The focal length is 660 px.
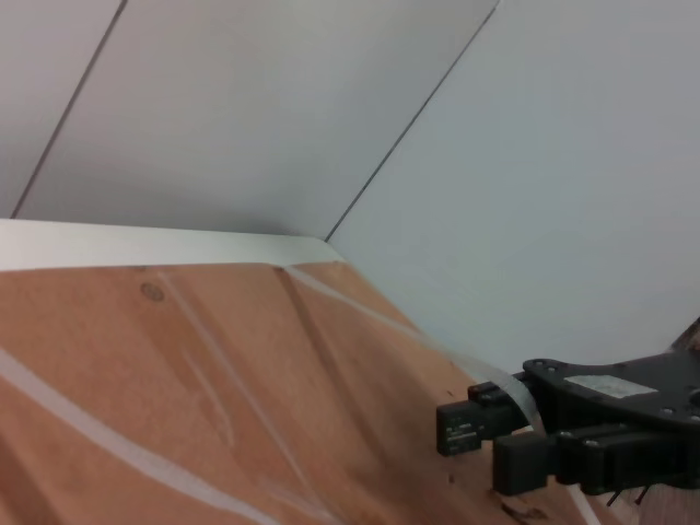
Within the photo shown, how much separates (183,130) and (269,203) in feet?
0.574

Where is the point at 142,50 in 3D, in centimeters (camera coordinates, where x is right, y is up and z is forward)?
(-17.1, 18.4, 57.6)

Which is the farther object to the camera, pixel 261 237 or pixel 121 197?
pixel 261 237

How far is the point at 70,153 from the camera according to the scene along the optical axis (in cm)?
60.2

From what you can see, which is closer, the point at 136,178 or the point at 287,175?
the point at 136,178

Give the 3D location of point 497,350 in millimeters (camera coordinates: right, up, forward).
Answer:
(182, -101, 789)

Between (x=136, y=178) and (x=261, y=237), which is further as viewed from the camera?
(x=261, y=237)

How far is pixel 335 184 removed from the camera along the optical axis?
856 millimetres

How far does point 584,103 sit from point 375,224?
293mm

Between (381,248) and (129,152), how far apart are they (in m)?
0.360

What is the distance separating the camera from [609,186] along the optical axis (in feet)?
2.372

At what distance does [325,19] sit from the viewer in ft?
2.181

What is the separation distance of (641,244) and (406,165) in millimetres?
299

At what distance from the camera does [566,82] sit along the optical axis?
29.55 inches

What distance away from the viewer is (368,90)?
2.535 ft

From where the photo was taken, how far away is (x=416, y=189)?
853 millimetres

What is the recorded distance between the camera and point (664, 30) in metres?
0.694

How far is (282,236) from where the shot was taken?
2.753 ft

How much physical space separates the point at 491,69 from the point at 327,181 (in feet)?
0.780

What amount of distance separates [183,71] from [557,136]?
16.29 inches

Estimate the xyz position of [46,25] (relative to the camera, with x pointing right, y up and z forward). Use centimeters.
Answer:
(-22.4, 18.2, 51.0)
